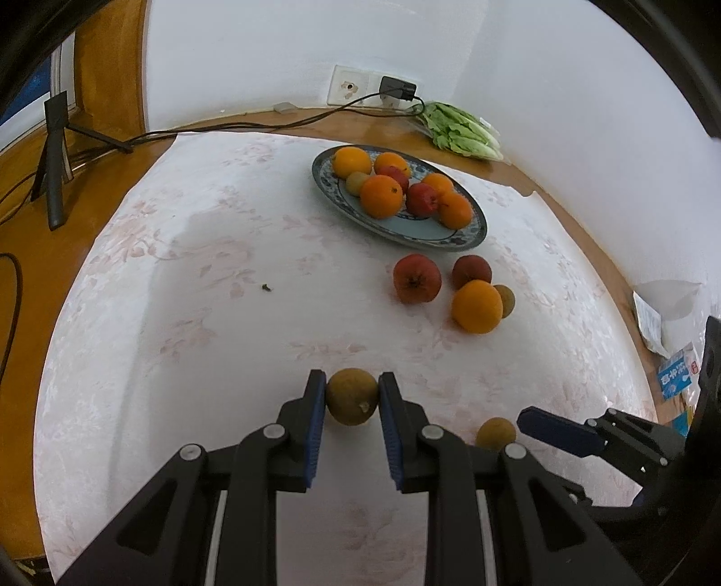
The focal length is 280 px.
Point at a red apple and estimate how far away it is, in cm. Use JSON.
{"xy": [416, 278], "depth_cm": 15.9}
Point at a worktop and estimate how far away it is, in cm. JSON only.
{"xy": [203, 293], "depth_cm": 14.5}
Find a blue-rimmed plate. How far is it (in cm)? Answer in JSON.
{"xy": [468, 237], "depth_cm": 22.8}
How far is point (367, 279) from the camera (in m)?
0.182
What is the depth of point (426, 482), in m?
0.065
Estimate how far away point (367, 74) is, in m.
0.403
